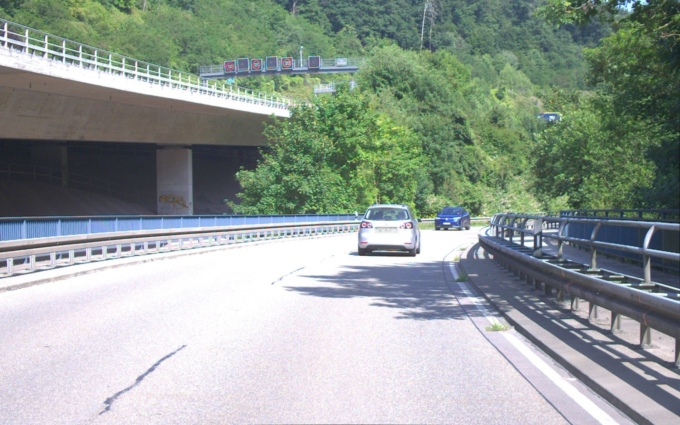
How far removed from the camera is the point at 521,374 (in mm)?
11154

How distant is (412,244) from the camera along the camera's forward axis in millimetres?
34983

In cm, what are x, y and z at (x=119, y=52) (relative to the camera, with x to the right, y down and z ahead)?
(-1058, -749, 5884)

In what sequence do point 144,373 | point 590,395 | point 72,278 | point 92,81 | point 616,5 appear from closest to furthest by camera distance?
1. point 590,395
2. point 144,373
3. point 616,5
4. point 72,278
5. point 92,81

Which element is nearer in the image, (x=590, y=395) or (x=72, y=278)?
(x=590, y=395)

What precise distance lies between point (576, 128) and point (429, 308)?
3025cm

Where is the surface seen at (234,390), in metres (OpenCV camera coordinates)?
(-0.84, 1.47, 9.88)

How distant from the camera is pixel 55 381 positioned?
10026mm

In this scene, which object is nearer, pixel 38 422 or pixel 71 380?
pixel 38 422

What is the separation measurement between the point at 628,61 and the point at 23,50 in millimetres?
24218

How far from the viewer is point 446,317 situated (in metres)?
16.7

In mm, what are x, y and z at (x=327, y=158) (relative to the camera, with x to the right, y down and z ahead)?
(-581, -2783, 68654)

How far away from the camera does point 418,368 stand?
11.5m

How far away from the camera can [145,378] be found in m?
10.3

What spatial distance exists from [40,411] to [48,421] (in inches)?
20.2

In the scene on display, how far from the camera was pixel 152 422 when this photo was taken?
834cm

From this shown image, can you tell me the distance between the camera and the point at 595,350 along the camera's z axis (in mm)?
12256

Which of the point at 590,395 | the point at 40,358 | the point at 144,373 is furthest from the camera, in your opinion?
the point at 40,358

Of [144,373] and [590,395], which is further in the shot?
[144,373]

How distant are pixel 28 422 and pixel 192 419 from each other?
1096 millimetres

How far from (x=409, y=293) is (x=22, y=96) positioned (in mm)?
39304

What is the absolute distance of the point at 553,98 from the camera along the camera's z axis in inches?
2197

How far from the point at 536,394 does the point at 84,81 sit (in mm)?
48027
